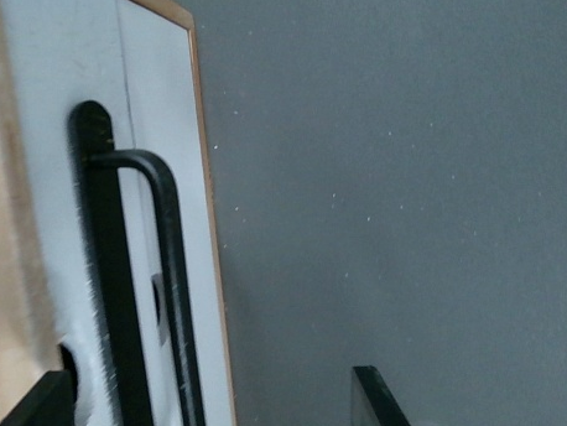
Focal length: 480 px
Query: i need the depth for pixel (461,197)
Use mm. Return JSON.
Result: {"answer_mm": 331}
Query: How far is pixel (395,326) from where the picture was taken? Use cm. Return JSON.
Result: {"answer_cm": 35.4}
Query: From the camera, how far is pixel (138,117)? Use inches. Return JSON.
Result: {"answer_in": 9.5}
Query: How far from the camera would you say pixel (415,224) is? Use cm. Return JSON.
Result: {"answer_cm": 33.9}
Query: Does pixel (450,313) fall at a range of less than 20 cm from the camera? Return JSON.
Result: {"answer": false}
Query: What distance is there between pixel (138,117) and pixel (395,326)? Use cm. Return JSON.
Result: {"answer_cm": 23.3}
